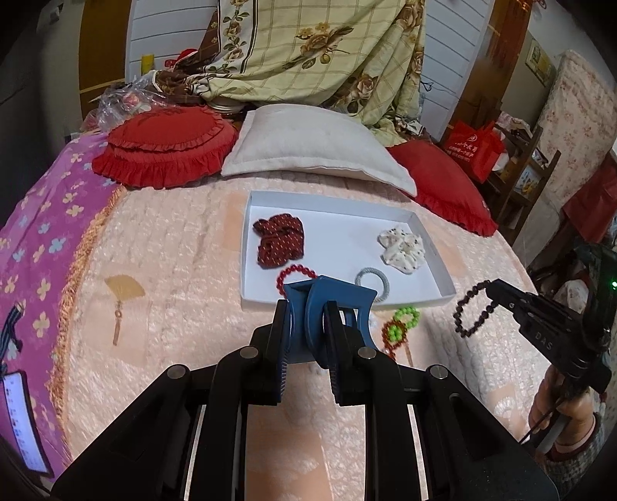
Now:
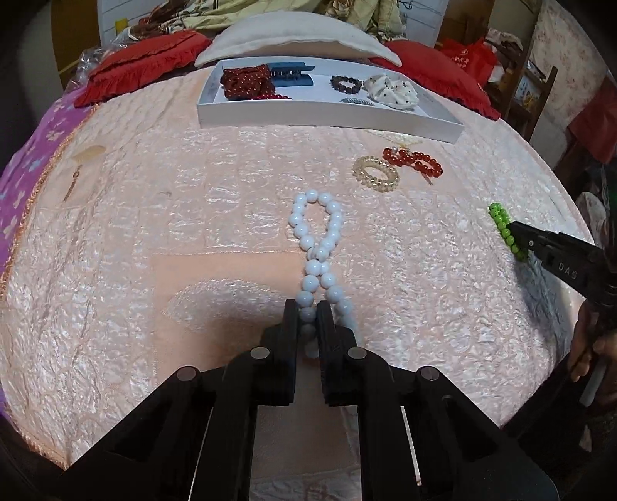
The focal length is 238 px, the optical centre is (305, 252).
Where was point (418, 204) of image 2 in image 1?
hidden
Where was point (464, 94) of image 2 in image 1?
[467, 216]
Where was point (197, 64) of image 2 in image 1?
[224, 173]
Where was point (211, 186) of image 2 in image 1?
hidden
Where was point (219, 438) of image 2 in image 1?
on the gripper
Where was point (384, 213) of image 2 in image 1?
hidden
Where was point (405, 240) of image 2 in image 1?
hidden
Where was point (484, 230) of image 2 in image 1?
hidden
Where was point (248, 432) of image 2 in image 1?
on the gripper
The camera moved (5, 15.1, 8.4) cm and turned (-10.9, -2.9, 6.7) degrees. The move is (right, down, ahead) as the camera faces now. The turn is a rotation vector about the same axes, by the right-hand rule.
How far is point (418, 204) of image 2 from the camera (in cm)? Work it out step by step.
Same point in image 1: hidden, so can't triangulate
Depth by eye ≈ 18.3 cm
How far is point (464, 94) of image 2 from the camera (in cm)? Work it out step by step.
Same point in image 1: (467, 216)
Lens distortion: too large to triangulate
Depth by eye ≈ 40.2 cm
